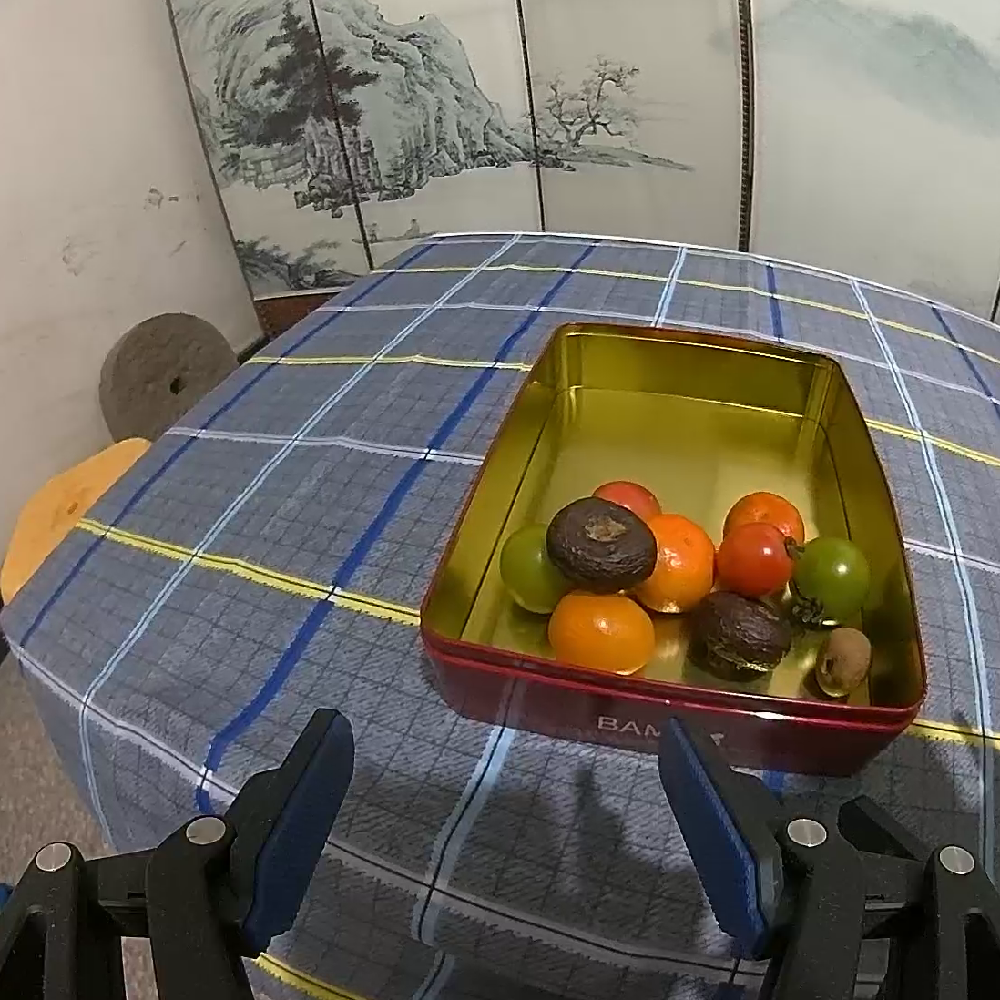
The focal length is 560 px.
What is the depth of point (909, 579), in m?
0.17
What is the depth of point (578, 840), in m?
0.17
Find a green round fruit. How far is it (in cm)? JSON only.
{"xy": [831, 573], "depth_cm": 19.7}
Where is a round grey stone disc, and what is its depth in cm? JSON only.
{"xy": [164, 363], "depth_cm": 129.7}
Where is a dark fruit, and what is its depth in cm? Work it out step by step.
Location: (599, 544)
Edge pixels: (559, 511), (642, 579)
Apparent span = √((642 − 559)² + (579 − 511)²) = 107 px
Actual span ≈ 3.9 cm
Depth = focal length × actual span ÷ apparent span = 560 × 3.9 ÷ 107 = 20.4 cm
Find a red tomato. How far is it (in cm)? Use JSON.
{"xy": [756, 565], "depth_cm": 19.7}
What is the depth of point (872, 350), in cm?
37.8
